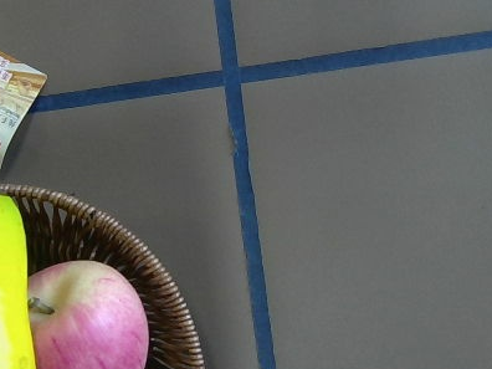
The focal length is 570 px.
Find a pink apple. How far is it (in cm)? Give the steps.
Position in the image: (87, 342)
Opposite edges: (35, 349), (147, 334)
Span in pixels = √((147 - 35)² + (349 - 334)²) = 113 px
Physical span ≈ 5.8 cm
Depth = focal length · physical span / span in pixels = 570 · 5.8 / 113 = 29.3 cm
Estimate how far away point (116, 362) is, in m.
0.283
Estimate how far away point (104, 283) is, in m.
0.299
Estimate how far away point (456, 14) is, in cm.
33.5
